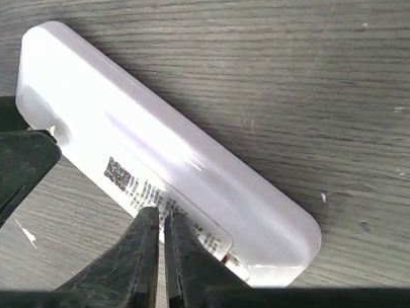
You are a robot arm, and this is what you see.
Query: I'd like the real length of the white bar at pixel (163, 143), please. Roughly is fine. Don't use digits.
Result: thirteen centimetres
